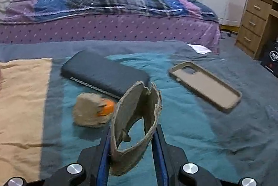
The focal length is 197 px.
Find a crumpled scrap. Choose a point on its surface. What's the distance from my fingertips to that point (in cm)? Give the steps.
Where the fingertips would meet: at (130, 135), depth ≈ 13.1 cm
Crumpled scrap: at (90, 110), depth ≈ 24.8 cm
Forward = object depth − fingertip depth = 24.8 − 13.1 = 11.7 cm
Right of the fingertips ≈ -5.2 cm
Down from the fingertips ≈ -0.1 cm
Distance = √(forward² + right² + down²) = √(11.7² + (-5.2)² + (-0.1)²) = 12.8 cm
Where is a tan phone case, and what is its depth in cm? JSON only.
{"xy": [205, 84], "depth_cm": 36.5}
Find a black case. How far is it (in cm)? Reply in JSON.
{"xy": [104, 74], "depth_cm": 33.9}
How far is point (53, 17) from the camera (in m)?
0.773
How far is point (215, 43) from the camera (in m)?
1.002
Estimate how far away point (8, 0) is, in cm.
81.6
